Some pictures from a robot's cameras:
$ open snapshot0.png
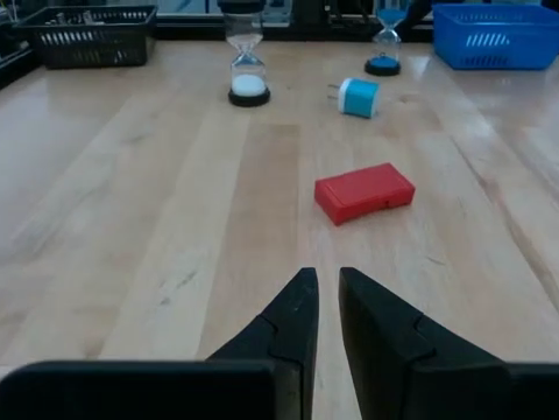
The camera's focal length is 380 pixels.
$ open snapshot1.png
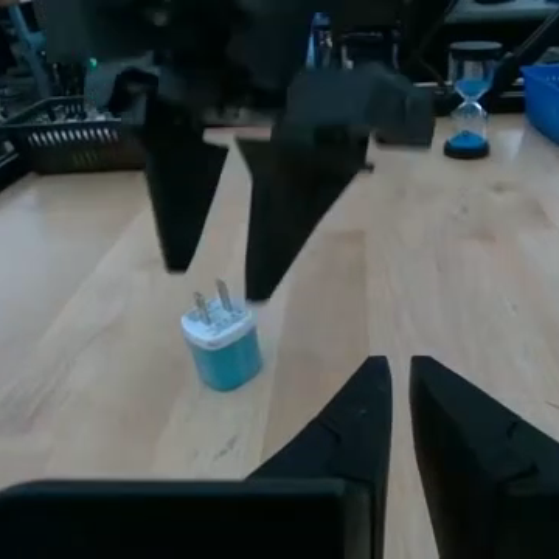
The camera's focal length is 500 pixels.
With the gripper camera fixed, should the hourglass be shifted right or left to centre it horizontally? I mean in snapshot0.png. Left.
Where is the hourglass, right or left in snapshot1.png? Right.
